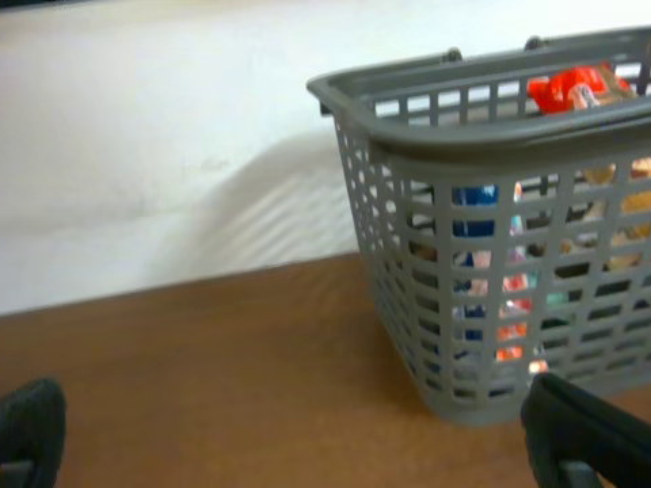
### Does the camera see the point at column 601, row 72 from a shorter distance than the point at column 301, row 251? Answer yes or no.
yes

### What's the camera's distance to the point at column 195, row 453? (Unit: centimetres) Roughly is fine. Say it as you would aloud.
forty centimetres

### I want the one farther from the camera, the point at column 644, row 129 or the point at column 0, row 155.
the point at column 0, row 155

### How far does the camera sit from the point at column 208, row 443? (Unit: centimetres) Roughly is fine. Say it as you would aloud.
forty-one centimetres

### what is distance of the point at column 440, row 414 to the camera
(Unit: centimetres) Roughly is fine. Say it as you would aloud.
forty centimetres

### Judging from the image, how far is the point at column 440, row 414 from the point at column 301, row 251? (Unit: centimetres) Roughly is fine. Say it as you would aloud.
thirty-four centimetres

